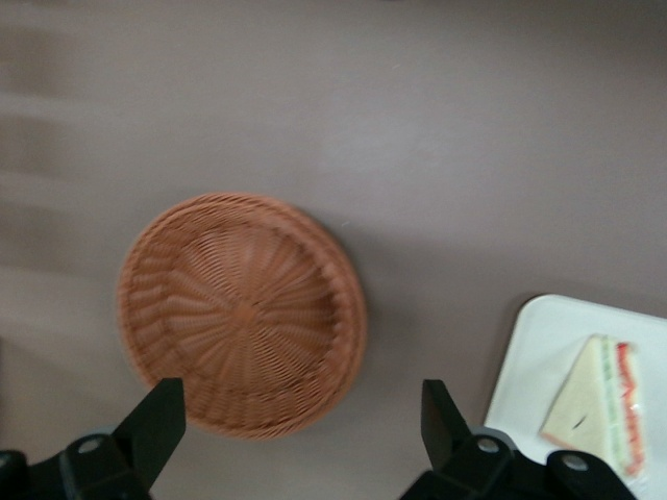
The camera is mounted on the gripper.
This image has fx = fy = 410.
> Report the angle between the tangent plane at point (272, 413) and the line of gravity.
around 37°
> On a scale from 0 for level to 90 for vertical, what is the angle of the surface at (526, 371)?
around 0°
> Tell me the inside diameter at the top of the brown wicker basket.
around 28 cm
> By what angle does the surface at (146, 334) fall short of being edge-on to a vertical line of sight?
around 32°
